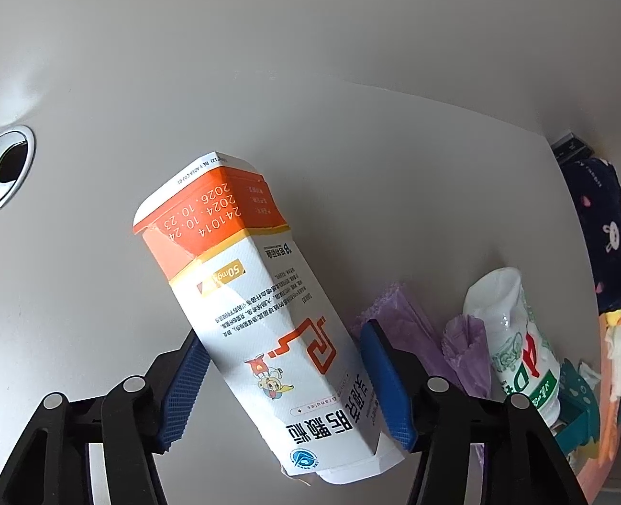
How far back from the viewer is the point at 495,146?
9.03 inches

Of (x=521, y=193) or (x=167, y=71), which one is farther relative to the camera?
(x=521, y=193)

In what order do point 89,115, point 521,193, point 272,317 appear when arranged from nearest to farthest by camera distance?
point 272,317, point 89,115, point 521,193

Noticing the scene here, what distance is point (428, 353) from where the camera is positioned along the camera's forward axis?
0.441 ft

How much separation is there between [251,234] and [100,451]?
125 millimetres

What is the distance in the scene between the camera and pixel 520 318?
13.2cm

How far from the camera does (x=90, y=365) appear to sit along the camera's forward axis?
0.10 metres

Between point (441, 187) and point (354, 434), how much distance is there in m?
0.16

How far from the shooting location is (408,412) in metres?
0.07

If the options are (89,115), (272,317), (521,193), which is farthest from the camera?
(521,193)

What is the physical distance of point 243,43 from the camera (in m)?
0.13

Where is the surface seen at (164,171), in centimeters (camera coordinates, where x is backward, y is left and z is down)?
(-13.0, 7.1, -4.1)

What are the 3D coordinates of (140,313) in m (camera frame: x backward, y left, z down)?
(-0.111, 0.073, 0.026)

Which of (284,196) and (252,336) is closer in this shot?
(252,336)

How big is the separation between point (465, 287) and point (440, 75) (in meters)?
0.16

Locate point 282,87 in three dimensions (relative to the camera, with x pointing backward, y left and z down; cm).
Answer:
(-16.5, 1.6, -10.4)

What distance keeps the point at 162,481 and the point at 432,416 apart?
0.12m

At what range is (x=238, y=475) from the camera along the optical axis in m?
0.10

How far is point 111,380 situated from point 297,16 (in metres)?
0.20

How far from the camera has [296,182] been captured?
0.495 feet

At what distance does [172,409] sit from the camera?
68 mm

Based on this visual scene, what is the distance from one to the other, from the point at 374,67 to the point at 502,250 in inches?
6.40

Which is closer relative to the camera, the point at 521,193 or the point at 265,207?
the point at 265,207
